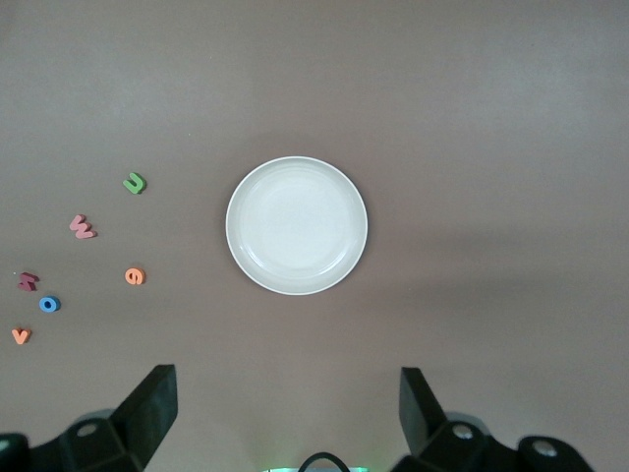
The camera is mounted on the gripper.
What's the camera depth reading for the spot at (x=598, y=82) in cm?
about 51.6 cm

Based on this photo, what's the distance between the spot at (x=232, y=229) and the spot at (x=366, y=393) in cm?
about 34.1 cm

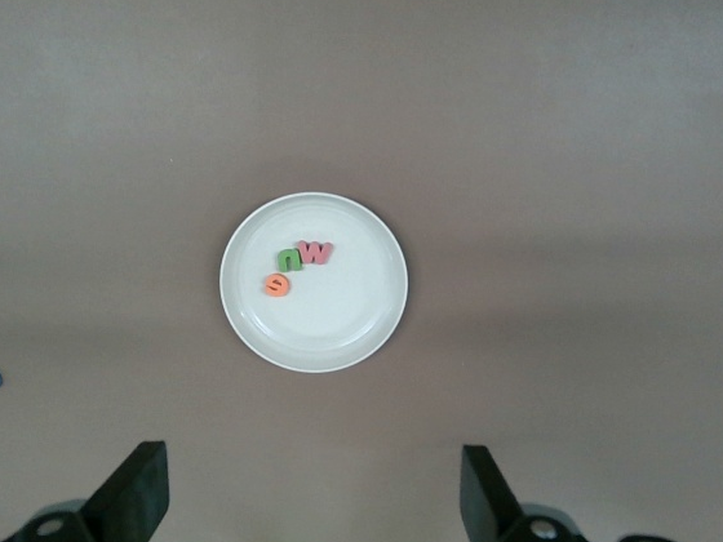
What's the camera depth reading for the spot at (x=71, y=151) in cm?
about 50.9 cm

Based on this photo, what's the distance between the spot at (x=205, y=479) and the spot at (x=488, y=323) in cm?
about 39.3 cm

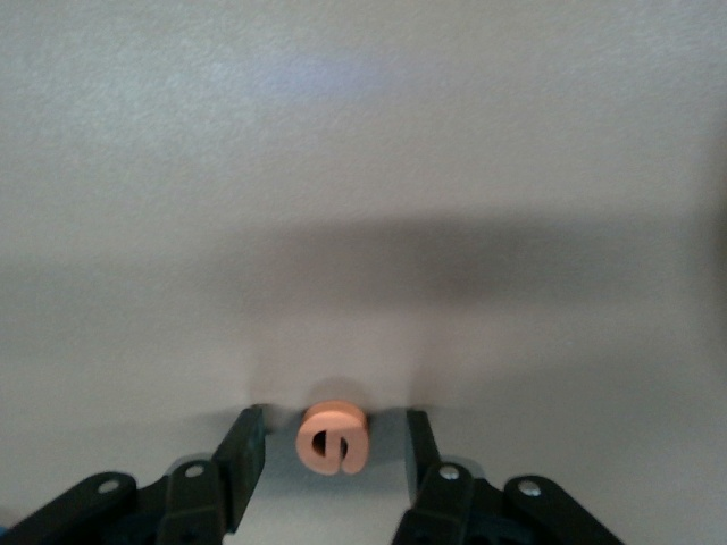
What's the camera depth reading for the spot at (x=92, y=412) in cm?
about 15.7 cm

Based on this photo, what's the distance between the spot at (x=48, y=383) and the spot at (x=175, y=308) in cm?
about 5.5 cm

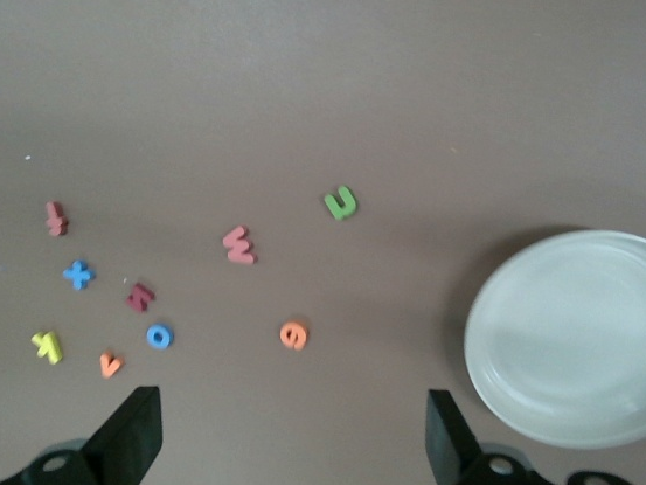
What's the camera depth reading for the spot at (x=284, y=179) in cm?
about 40.7 cm

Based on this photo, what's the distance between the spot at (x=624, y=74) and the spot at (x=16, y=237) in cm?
about 57.9 cm

